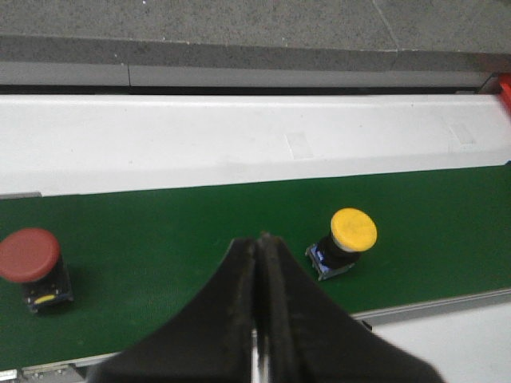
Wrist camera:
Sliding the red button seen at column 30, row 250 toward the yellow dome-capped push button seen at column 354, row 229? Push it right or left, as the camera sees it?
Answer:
Right.
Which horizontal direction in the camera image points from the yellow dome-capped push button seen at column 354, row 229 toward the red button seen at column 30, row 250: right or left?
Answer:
Left.
